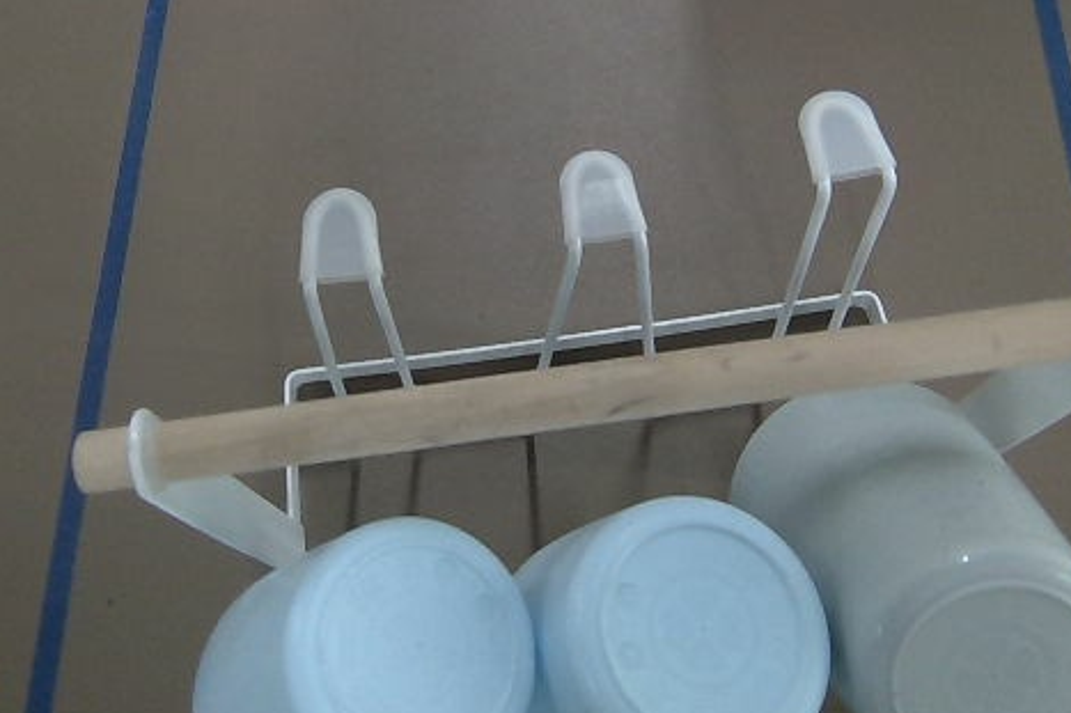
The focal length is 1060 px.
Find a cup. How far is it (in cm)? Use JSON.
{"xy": [975, 633], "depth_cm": 21.6}
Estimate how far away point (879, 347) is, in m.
0.231
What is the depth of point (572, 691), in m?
0.214
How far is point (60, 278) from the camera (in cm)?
44.3
